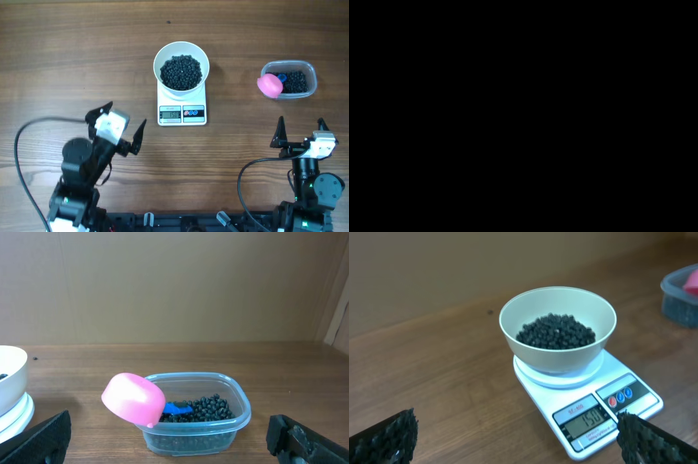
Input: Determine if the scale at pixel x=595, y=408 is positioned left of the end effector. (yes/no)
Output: no
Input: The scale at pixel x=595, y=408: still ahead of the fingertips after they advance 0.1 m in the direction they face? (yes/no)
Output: yes
